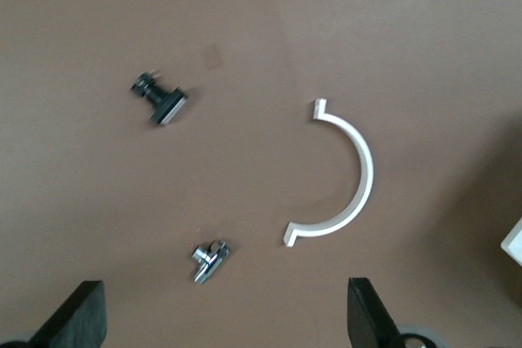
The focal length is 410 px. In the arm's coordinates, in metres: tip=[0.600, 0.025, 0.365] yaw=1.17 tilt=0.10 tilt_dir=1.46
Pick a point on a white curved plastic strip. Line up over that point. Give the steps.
White curved plastic strip: pixel (297, 229)
Spot straight below the gripper: (220, 164)
Error right in the picture ≈ 0.097 m
Error up in the picture ≈ -0.085 m
Picture right, in the arm's axes = (cos(yaw), sin(yaw)) = (cos(1.17), sin(1.17)) = (0.390, 0.921)
Picture up, in the arm's axes = (-sin(yaw), cos(yaw)) = (-0.921, 0.390)
Move = error right × picture right + error up × picture up = 0.097 × (0.390, 0.921) + (-0.085) × (-0.921, 0.390) = (0.116, 0.056) m
Target = tip + move = (0.600, 0.025) + (0.116, 0.056) = (0.716, 0.081) m
Length of the move = √(0.116² + 0.056²) = 0.129 m
Already lined up (within 0.02 m)? 0.129 ≥ 0.02, so no
